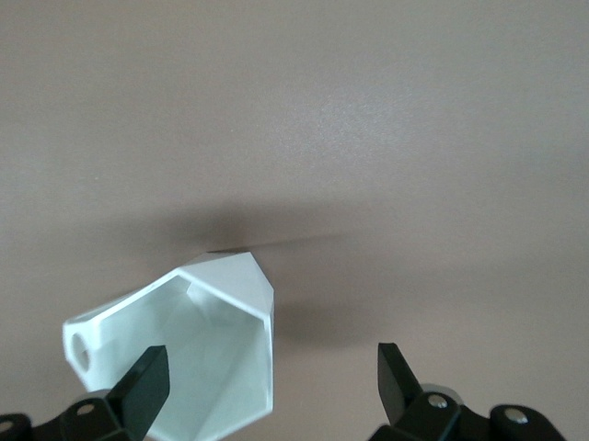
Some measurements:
Does the cup at [198, 354] lie on the left-hand or right-hand side of the gripper? Left.
Is the cup at [198, 354] beyond where the jaws end up after a 36 millimeters advance along their pointing direction? Yes.
